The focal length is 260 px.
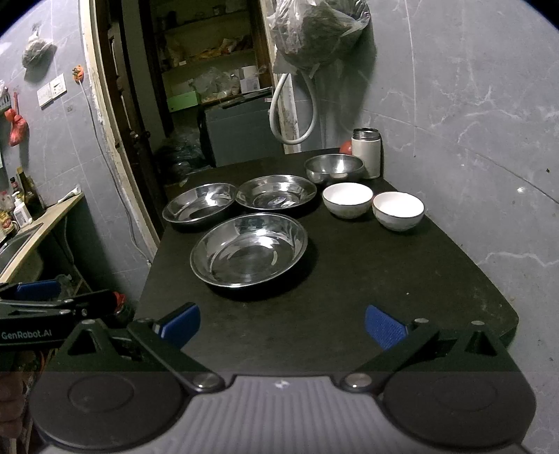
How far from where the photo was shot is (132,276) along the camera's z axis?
127.1cm

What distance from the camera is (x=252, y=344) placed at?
10.89 inches

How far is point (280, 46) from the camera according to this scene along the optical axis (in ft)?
1.79

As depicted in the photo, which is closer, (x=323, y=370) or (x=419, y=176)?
(x=323, y=370)

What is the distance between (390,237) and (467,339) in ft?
1.15

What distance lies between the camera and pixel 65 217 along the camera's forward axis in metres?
0.84

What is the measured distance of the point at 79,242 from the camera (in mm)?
1052

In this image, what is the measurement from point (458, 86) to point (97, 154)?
49.73 inches

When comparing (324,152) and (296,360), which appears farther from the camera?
(324,152)

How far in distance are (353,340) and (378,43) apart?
1.866ft

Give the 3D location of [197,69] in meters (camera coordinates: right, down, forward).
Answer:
(-0.777, -1.504, 1.783)

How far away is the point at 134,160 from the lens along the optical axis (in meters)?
1.06

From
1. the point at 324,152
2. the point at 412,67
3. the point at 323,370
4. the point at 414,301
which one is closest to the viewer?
the point at 323,370

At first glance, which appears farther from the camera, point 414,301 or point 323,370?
point 414,301

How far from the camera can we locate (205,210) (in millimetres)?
559

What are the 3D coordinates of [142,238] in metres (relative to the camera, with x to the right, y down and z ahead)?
(-0.726, -0.023, 1.165)

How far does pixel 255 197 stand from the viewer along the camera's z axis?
0.57 meters

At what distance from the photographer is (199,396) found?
0.05 metres

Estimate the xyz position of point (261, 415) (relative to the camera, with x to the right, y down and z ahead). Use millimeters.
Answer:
(-5, 36, 46)

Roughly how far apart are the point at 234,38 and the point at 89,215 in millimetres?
1814

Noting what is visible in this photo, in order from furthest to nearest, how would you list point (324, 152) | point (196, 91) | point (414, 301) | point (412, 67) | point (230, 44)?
point (196, 91)
point (230, 44)
point (324, 152)
point (412, 67)
point (414, 301)

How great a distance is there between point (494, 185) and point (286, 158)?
628 millimetres

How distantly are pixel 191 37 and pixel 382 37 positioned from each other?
6.720 feet
